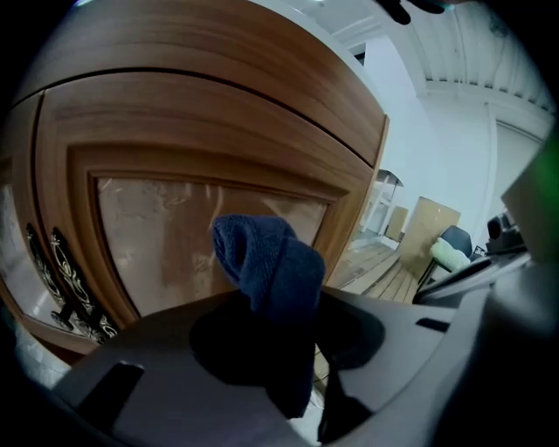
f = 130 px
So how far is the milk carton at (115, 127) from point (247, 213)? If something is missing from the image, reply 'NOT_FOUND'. NOT_FOUND
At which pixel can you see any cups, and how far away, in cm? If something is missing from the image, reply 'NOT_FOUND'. NOT_FOUND
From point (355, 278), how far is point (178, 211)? 92.7 centimeters.
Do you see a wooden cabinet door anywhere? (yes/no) Yes.
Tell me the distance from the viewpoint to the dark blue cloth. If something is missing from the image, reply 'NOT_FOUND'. 6.5 centimeters.
